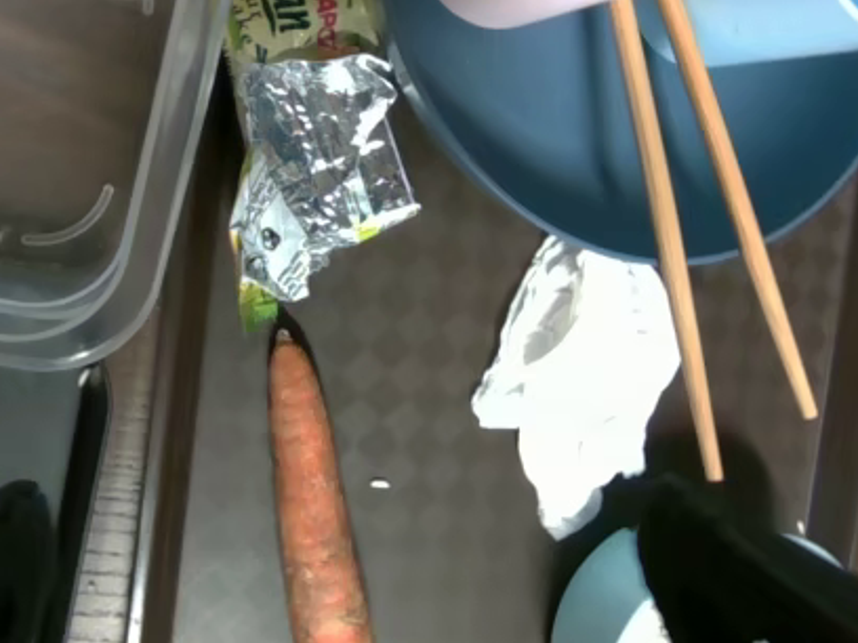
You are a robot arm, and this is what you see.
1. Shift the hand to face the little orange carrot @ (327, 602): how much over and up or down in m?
0.003 to the left / 0.117 down
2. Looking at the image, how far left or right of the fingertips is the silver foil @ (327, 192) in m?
0.004 to the left
